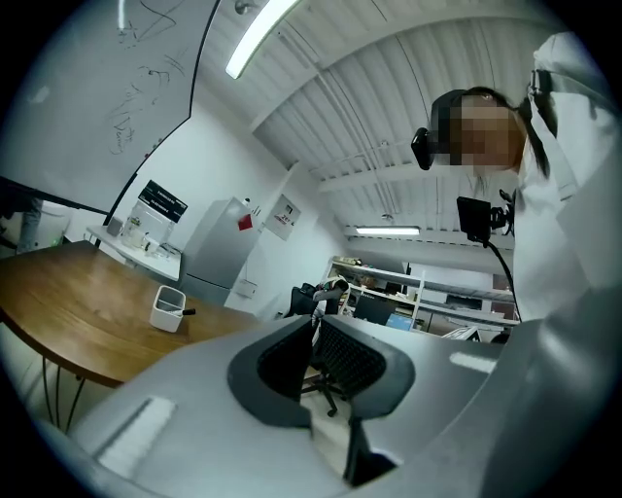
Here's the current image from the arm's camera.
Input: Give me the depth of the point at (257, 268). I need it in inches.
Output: Roughly 79.7 inches
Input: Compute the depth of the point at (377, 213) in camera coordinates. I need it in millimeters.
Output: Roughly 2932 millimeters
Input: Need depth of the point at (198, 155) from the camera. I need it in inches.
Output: Roughly 56.3 inches
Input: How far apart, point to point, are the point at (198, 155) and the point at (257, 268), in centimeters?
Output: Roughly 175.1 centimeters
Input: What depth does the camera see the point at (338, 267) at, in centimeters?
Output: Roughly 354.8 centimeters
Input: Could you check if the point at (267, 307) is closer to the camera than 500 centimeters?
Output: Yes
